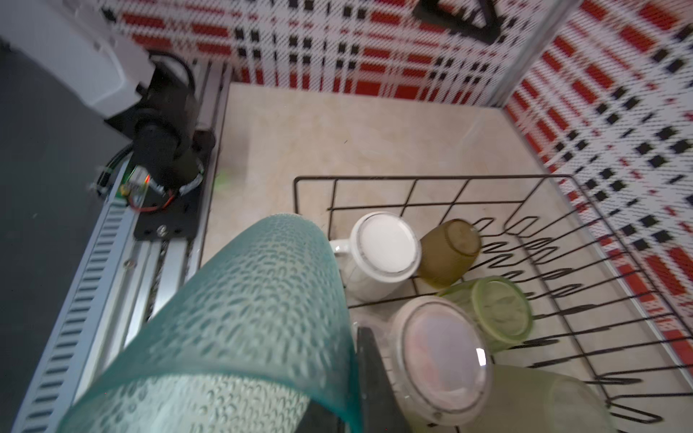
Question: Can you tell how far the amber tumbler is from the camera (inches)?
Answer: Measured from the camera, the amber tumbler is 11.5 inches away.

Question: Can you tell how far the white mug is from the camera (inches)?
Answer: Measured from the camera, the white mug is 10.6 inches away.

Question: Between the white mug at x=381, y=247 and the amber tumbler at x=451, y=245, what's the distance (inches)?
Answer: A string stretched from the white mug at x=381, y=247 to the amber tumbler at x=451, y=245 would measure 3.5 inches.

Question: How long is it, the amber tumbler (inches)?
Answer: In the real world, the longest dimension of the amber tumbler is about 3.7 inches.

